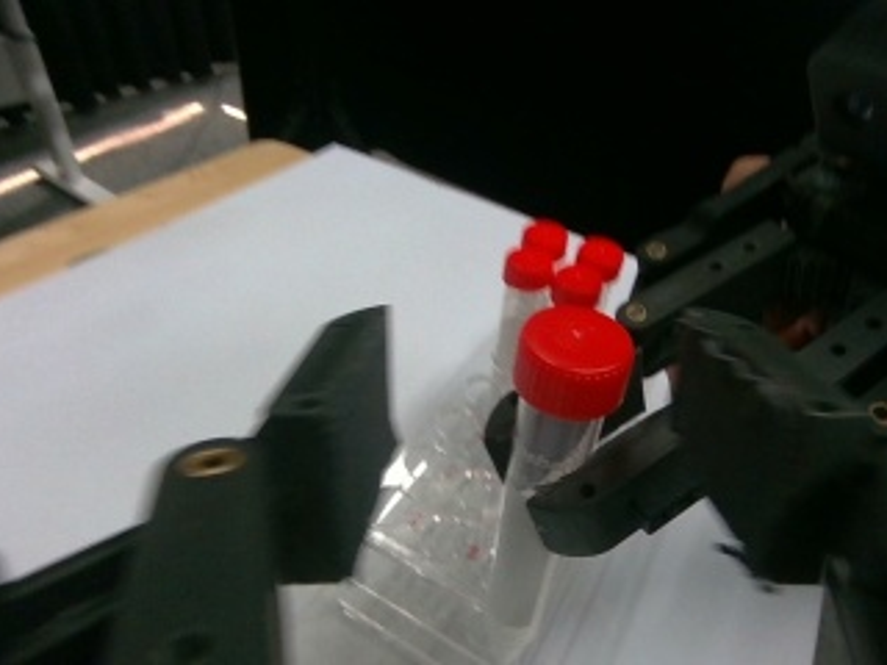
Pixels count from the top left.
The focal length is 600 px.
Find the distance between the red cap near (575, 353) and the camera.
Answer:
That's 5.2 in.
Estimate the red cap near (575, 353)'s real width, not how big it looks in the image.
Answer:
1.0 in, roughly.
